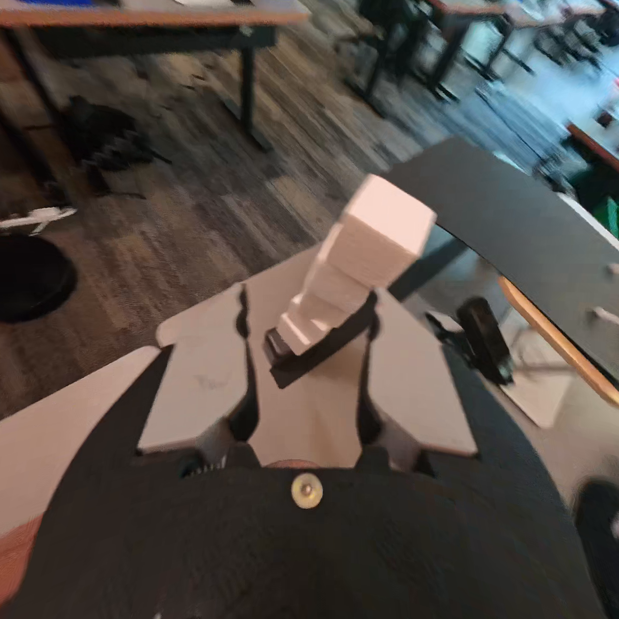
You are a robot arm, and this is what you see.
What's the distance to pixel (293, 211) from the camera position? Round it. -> Roughly 163 cm
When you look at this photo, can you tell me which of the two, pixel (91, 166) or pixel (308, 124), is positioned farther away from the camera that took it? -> Pixel (308, 124)
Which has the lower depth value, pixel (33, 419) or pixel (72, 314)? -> Pixel (33, 419)
